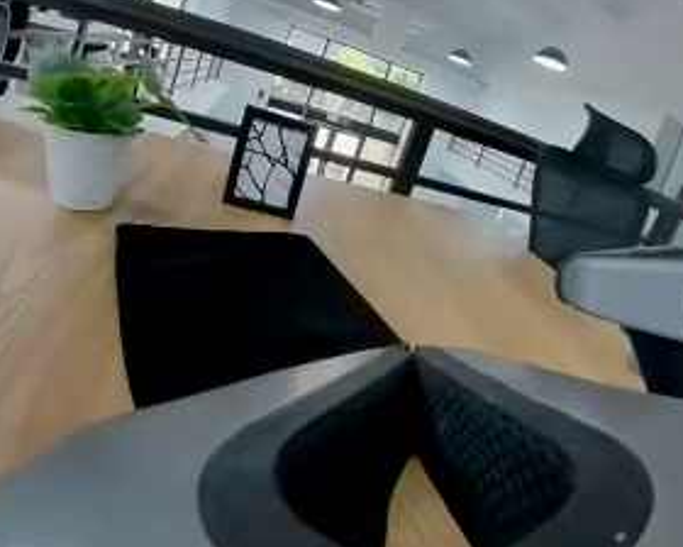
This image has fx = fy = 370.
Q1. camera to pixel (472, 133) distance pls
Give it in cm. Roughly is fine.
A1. Around 94 centimeters.

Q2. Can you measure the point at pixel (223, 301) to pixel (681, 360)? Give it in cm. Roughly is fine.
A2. Estimated: 34 centimeters.

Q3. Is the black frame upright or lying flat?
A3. Upright

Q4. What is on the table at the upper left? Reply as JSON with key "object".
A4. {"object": "potted plant"}

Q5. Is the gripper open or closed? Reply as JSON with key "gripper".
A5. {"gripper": "closed"}

